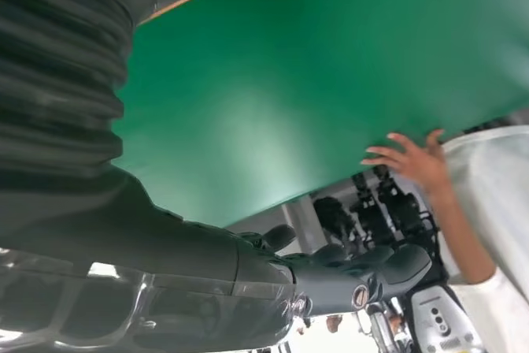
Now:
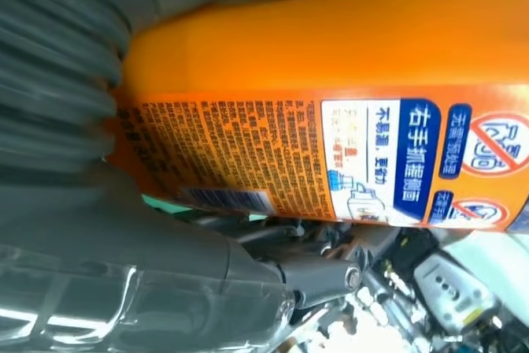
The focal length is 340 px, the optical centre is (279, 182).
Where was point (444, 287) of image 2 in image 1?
[437, 320]
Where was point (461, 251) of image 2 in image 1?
[466, 295]
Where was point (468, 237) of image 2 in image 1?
[479, 285]
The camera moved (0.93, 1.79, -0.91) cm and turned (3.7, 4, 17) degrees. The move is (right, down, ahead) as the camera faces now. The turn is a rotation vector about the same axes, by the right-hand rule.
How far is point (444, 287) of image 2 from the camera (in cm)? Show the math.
Match in image 1: (437, 320)
Lens distortion: small
Corrected for the turn = (437, 320) rotated by (-3.7, -4, -17) degrees = (448, 292)
Parallax in y = 292 − 287 = 5 px, too small to triangulate
Estimated depth ≈ 173.4 cm
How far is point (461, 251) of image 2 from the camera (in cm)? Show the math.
Match in image 1: (466, 295)
Lens distortion: small
Corrected for the turn = (466, 295) rotated by (-3.7, -4, -17) degrees = (467, 259)
Parallax in y = 259 − 251 = 8 px, too small to triangulate
Estimated depth ≈ 78.7 cm
